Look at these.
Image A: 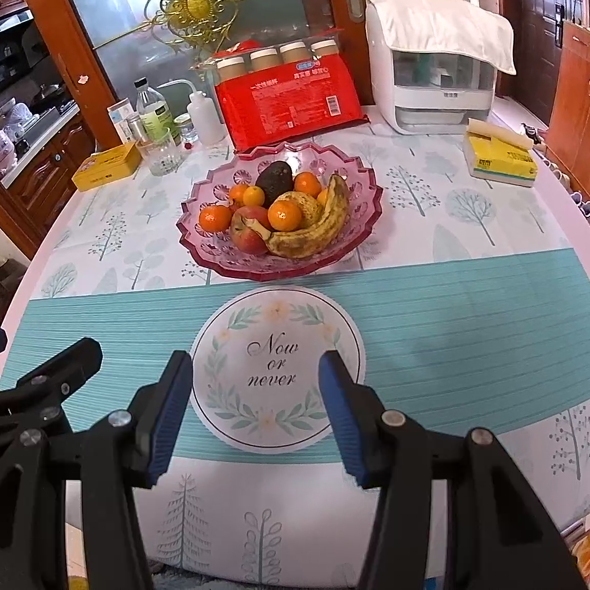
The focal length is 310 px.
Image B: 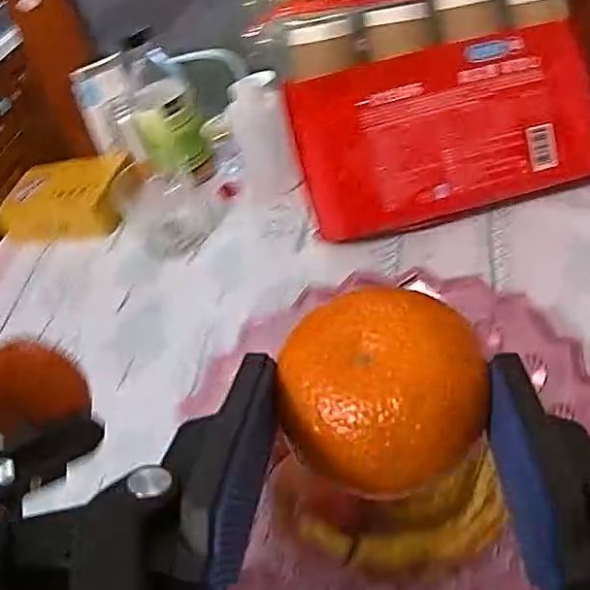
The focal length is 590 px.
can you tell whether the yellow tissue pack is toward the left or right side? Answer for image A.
right
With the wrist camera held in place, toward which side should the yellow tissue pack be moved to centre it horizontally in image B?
right
